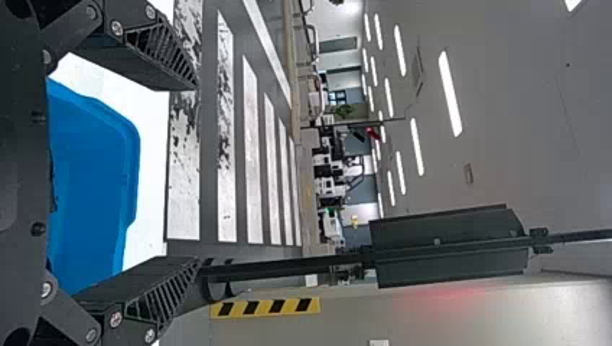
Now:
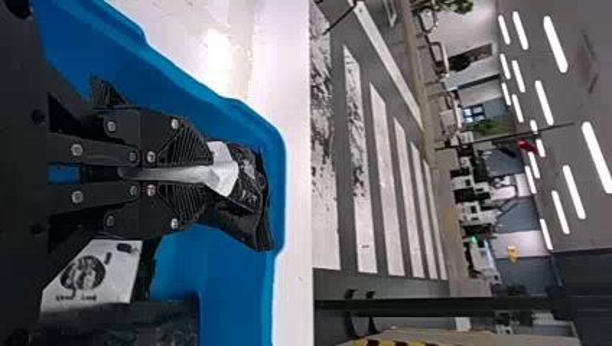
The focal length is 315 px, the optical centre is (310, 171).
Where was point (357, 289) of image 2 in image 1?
[216, 257]
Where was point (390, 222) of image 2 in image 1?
[253, 194]
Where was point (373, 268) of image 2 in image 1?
[233, 237]
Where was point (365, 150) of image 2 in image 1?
[233, 124]
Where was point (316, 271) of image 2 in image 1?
[174, 242]
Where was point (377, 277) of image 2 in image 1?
[236, 245]
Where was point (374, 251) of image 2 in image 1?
[235, 221]
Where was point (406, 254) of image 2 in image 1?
[265, 223]
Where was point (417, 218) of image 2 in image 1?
[279, 190]
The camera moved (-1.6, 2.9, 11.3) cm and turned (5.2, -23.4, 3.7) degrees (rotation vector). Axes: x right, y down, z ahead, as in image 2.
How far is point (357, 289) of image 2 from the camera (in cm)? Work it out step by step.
Match in image 1: (216, 257)
Lens distortion: small
With the camera's turn undone = (216, 257) rotated by (-5.2, 23.4, -3.7) degrees = (353, 287)
Disparity in x = 353 - 357 = -4 px, too small to triangulate
Depth by eye ≈ 232.1 cm
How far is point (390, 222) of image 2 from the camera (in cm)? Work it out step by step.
Match in image 1: (253, 194)
Lens distortion: small
With the camera's turn undone = (253, 194) rotated by (-5.2, 23.4, -3.7) degrees = (386, 223)
Disparity in x = 386 - 390 = -4 px, too small to triangulate
Depth by eye ≈ 331.2 cm
